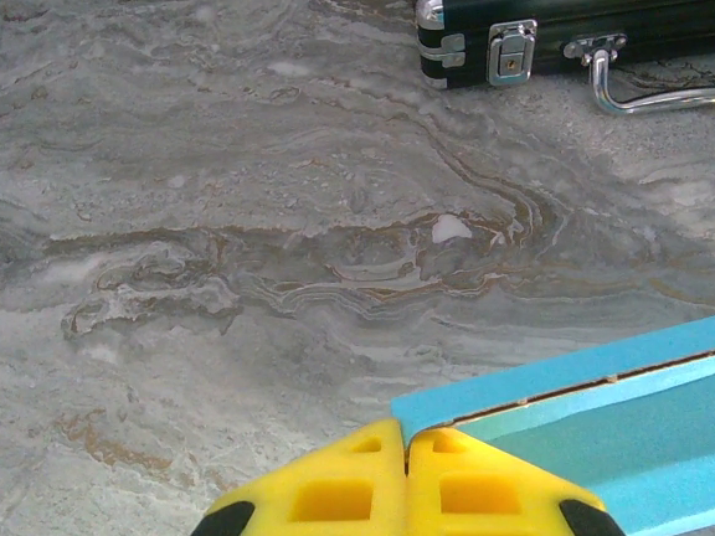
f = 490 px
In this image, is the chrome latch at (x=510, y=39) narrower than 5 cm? yes
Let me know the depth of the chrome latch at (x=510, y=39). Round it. About 11 in from the camera.
